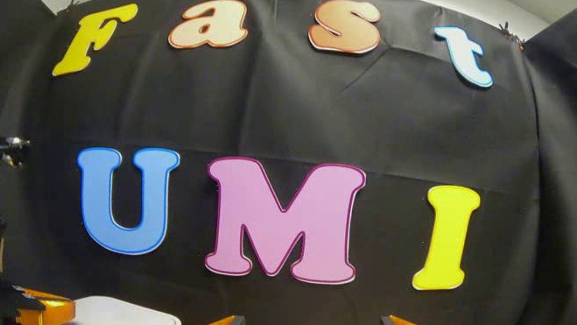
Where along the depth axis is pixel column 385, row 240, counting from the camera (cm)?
59.3
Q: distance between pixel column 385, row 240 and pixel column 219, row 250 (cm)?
39.2
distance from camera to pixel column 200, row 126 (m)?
0.656
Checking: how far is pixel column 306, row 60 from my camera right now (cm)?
69.5
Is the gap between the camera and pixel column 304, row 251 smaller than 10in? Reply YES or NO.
NO
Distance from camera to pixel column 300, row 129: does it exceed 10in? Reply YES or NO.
YES
